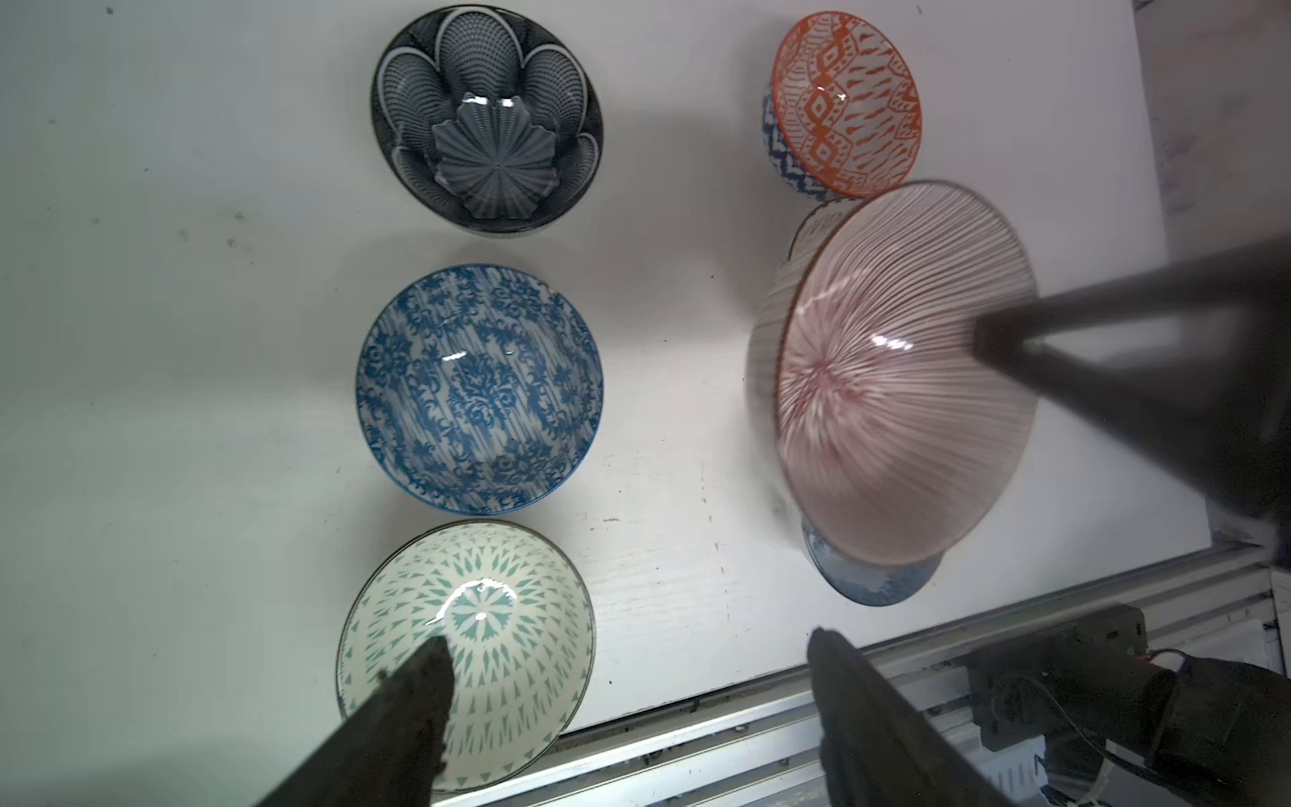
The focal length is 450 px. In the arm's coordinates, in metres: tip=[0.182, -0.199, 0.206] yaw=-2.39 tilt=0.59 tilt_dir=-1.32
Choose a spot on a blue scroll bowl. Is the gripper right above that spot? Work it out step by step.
Blue scroll bowl: at (480, 387)
Going straight down, the gripper lands at: (543, 497)
Offset right in the picture ≈ -0.038 m
Offset up in the picture ≈ 0.064 m
Picture right, in the arm's axes = (cos(yaw), sin(yaw)) = (cos(-2.39), sin(-2.39)) = (-0.731, -0.683)
Picture up, in the arm's axes = (-sin(yaw), cos(yaw)) = (0.683, -0.731)
Move = offset right × picture right + offset up × picture up = -0.038 × (-0.731, -0.683) + 0.064 × (0.683, -0.731) = (0.071, -0.021) m
Goal = tip + move = (0.182, -0.199) + (0.071, -0.021) = (0.253, -0.220) m
Length of the move = √(0.071² + (-0.021)²) = 0.074 m
Lined up (within 0.02 m)? 0.074 ≥ 0.02, so no
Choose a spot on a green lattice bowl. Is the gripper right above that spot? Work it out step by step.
Green lattice bowl: at (489, 629)
Going straight down, the gripper lands at: (543, 497)
Offset right in the picture ≈ -0.032 m
Offset up in the picture ≈ -0.069 m
Picture right, in the arm's axes = (cos(yaw), sin(yaw)) = (cos(-2.39), sin(-2.39)) = (-0.731, -0.683)
Picture up, in the arm's axes = (-sin(yaw), cos(yaw)) = (0.683, -0.731)
Move = offset right × picture right + offset up × picture up = -0.032 × (-0.731, -0.683) + (-0.069) × (0.683, -0.731) = (-0.024, 0.072) m
Goal = tip + move = (0.182, -0.199) + (-0.024, 0.072) = (0.158, -0.127) m
Length of the move = √((-0.024)² + 0.072²) = 0.076 m
Lined up (within 0.02 m)? 0.076 ≥ 0.02, so no
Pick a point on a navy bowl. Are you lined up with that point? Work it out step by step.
Navy bowl: at (487, 119)
Going straight down, the gripper lands at: (543, 497)
Offset right in the picture ≈ -0.035 m
Offset up in the picture ≈ 0.215 m
Picture right, in the arm's axes = (cos(yaw), sin(yaw)) = (cos(-2.39), sin(-2.39)) = (-0.731, -0.683)
Picture up, in the arm's axes = (-sin(yaw), cos(yaw)) = (0.683, -0.731)
Move = offset right × picture right + offset up × picture up = -0.035 × (-0.731, -0.683) + 0.215 × (0.683, -0.731) = (0.172, -0.133) m
Goal = tip + move = (0.182, -0.199) + (0.172, -0.133) = (0.354, -0.332) m
Length of the move = √(0.172² + (-0.133)²) = 0.217 m
Lined up (within 0.02 m)? 0.217 ≥ 0.02, so no
